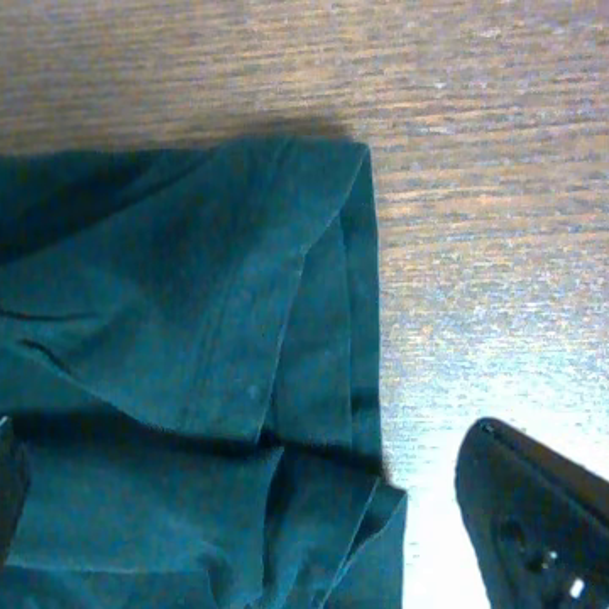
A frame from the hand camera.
**Question:** By how much, and which way, is the dark garment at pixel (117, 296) off to the side of the gripper? [mm] Reply in plain English.
**Answer:** It comes to 38 millimeters left.

**Question:** How far ahead of your fingertips is the dark garment, counting only the way the gripper faces? [mm] Reply in plain English.
**Answer:** The dark garment: 83 millimeters.

**Question:** Please tell me how far I should go up or down in the gripper's own frame to center on the dark garment. [mm] Reply in plain English.
**Answer:** 2 millimeters up relative to the gripper axis.

